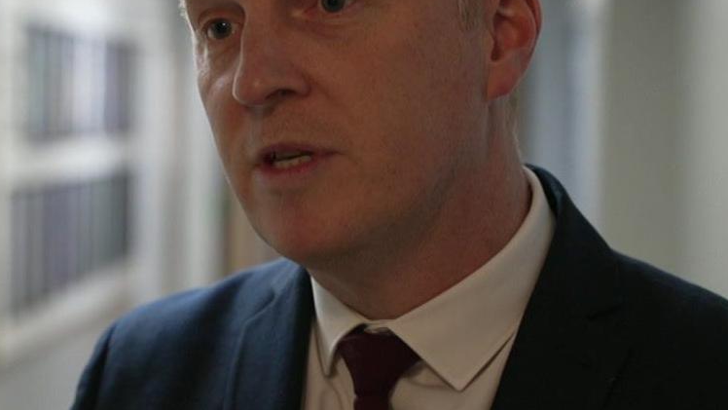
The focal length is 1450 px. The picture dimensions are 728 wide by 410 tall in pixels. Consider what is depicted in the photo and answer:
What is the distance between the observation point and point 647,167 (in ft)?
13.9

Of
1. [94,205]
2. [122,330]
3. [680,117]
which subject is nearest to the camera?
[122,330]

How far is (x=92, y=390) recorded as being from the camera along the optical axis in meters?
1.35

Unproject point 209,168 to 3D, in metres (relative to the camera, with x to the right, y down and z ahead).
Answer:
(-1.02, -0.24, 9.57)

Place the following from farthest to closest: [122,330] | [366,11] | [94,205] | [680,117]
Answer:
[94,205], [680,117], [122,330], [366,11]

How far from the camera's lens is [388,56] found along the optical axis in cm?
114

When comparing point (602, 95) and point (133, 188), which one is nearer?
point (602, 95)

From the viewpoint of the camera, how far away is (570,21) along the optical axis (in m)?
8.11

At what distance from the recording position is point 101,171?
7.06 m

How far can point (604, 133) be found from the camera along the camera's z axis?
420 cm

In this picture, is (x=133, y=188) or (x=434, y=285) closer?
(x=434, y=285)

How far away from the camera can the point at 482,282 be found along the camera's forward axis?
122cm

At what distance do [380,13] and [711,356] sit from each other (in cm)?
37

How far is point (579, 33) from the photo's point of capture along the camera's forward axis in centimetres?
766

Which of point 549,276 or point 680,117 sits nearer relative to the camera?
point 549,276

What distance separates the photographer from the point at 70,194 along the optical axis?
6.35 meters

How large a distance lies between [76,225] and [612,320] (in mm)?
5478

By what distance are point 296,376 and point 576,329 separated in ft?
0.80

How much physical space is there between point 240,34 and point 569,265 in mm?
334

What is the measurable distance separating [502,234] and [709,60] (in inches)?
99.7

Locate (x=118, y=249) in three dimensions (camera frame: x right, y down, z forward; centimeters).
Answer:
(-128, 23, 746)

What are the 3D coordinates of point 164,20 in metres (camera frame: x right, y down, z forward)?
(-1.20, -1.11, 8.65)

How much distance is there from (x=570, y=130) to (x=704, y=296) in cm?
681
